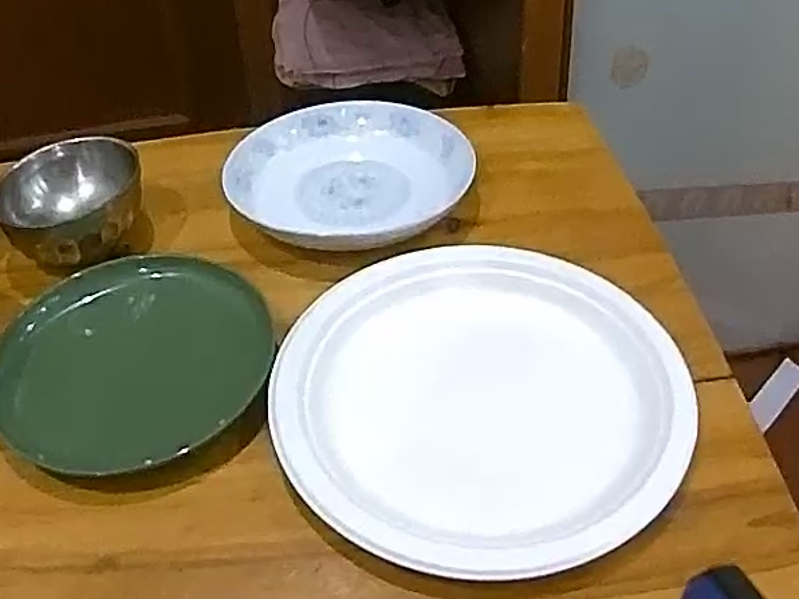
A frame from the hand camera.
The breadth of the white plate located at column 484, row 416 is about 226 millimetres.
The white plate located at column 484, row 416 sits 436 millimetres from the camera.
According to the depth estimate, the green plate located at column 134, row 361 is 480 millimetres from the camera.
